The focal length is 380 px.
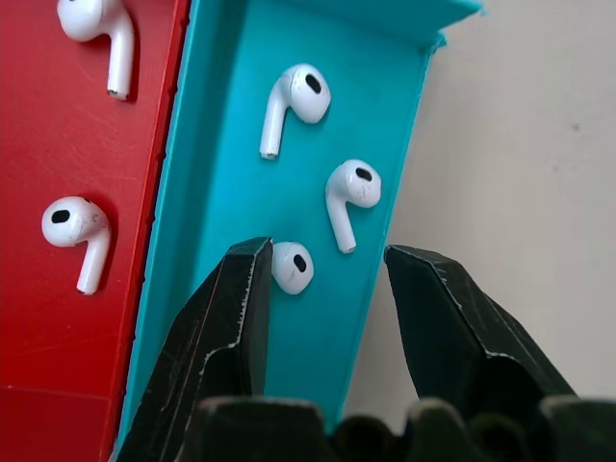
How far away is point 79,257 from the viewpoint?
126mm

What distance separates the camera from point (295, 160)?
138mm

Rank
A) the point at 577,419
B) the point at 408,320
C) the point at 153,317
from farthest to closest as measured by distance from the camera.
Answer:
the point at 153,317, the point at 408,320, the point at 577,419

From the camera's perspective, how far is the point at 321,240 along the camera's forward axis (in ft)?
0.464

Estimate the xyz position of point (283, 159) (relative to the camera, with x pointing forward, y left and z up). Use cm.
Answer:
(13.8, 0.7, 2.5)

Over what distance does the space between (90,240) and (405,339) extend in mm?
100

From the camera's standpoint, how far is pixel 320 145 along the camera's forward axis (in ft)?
0.454

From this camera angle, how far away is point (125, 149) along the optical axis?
12.5 cm

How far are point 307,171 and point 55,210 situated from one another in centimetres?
8.2

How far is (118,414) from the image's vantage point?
111 millimetres

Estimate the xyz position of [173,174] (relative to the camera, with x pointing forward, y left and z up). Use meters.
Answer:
(0.105, 0.036, 0.015)

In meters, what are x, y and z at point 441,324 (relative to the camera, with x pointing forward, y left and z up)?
(0.071, -0.026, -0.018)

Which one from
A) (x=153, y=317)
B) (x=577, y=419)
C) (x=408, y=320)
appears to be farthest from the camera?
(x=153, y=317)

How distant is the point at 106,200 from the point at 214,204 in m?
0.035

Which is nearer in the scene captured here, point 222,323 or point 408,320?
point 222,323

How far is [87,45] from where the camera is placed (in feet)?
0.388

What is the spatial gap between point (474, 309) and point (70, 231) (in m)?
0.112

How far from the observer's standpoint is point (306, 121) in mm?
135

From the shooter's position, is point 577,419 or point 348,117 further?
point 348,117

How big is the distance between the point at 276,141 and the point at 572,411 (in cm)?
11.0

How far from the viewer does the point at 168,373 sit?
0.058 m

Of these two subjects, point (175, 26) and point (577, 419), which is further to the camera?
point (175, 26)

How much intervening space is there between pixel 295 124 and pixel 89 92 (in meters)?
0.068
